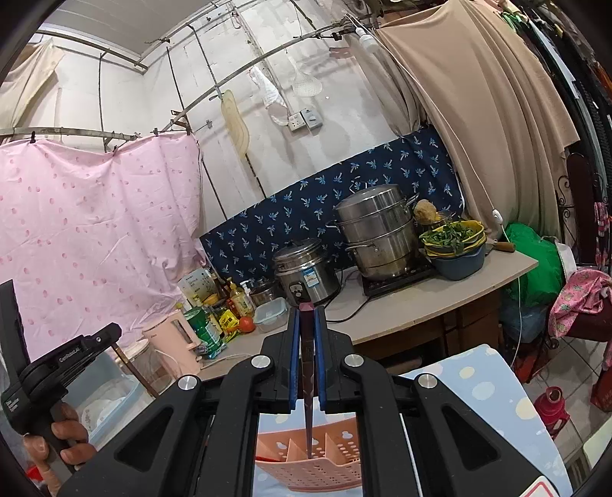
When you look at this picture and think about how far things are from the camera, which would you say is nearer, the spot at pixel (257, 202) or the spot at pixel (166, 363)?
The spot at pixel (166, 363)

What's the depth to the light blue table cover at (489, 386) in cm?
~30.7 cm

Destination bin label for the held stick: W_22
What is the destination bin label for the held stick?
W_22

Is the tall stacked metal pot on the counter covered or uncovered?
Covered

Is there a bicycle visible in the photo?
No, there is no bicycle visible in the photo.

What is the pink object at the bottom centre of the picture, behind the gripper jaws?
A plastic basket

